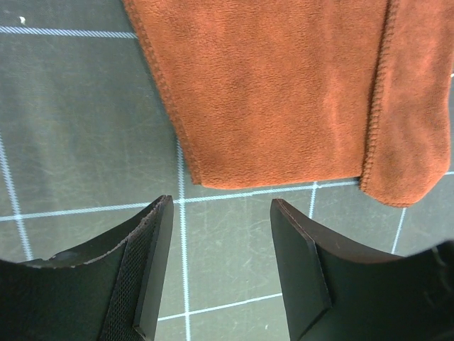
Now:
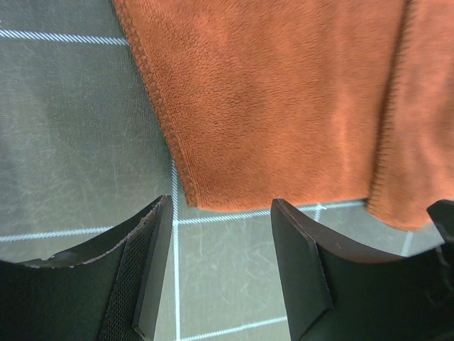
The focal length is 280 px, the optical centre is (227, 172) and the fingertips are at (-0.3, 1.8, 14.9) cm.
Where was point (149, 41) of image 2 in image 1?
[154, 34]
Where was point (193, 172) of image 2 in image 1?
[196, 152]
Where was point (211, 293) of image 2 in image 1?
[216, 267]
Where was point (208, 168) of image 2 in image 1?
[210, 148]
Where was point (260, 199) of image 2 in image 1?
[259, 177]
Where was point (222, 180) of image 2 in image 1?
[224, 159]
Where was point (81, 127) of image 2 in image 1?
[95, 113]
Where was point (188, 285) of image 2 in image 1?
[195, 260]
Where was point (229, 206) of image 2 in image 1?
[230, 183]
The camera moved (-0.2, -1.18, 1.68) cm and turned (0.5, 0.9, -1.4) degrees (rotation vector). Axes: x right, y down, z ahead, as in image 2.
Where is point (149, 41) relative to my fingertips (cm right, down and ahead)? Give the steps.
Same point in image 1: (154, 34)
Lens distortion: small
Corrected for the turn = (154, 34) rotated by (-0.5, -0.9, 1.4) degrees = (153, 35)
Shift in y = 35 - 41 = -6 px, too small to triangulate
Depth by eye ≈ 14.5 cm
Right of the camera = (x - centre x) · depth / focal length = (149 - 227) · 14.5 / 280 = -4.0 cm
Down from the camera = (y - centre y) · depth / focal length = (41 - 172) · 14.5 / 280 = -6.8 cm
Offset = (right, down, depth) - fingertips = (-4.0, -6.8, 14.5) - (-0.3, 1.8, 14.9) = (-3.7, -8.6, -0.4) cm
Would closing now pinch that exact spot? no
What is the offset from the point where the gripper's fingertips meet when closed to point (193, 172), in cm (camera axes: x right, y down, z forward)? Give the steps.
Same point in image 1: (196, 152)
Lens distortion: small
Corrected for the turn = (196, 152) rotated by (-0.5, -0.9, 1.4) degrees = (192, 154)
Shift in y = 154 - 172 = -18 px
Pixels from centre = 154 - 172 = -18 px
Depth = (focal length · move down - pixels from centre · move ahead) / shift = (280 · (-1.18) - (-18) · 1.68) / (-18) = (-330.4 - (-30.24)) / (-18) = -300.16 / (-18) = 16.7 cm
Right of the camera = (x - centre x) · depth / focal length = (193 - 227) · 16.7 / 280 = -2.0 cm
Down from the camera = (y - centre y) · depth / focal length = (172 - 172) · 16.7 / 280 = 0.0 cm
Offset = (right, down, depth) - fingertips = (-2.0, 0.0, 16.7) - (-0.3, 1.8, 14.9) = (-1.7, -1.8, 1.8) cm
Would closing now pinch that exact spot? no
